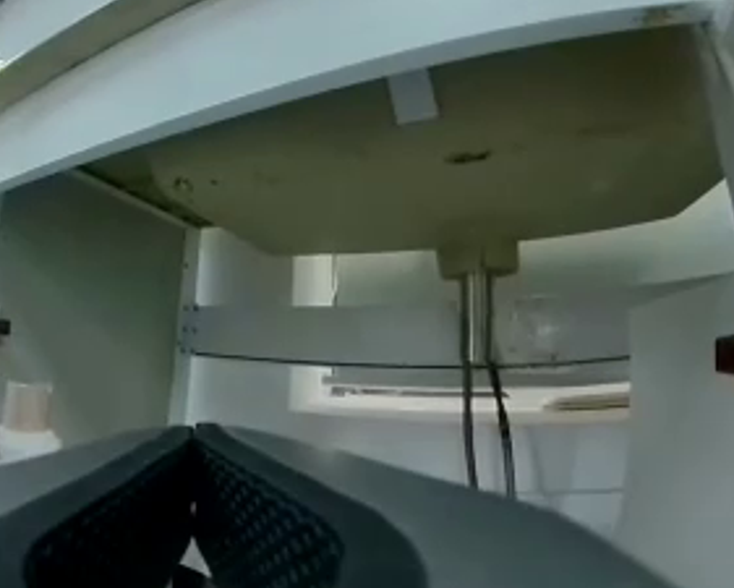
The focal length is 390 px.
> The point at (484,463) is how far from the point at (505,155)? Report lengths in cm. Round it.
44 cm
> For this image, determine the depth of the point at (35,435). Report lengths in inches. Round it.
7 in
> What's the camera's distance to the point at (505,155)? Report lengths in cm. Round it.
26 cm
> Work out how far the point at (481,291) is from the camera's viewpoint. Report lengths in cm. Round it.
40 cm
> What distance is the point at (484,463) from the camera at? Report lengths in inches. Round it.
22 in
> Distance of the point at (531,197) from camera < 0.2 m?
no
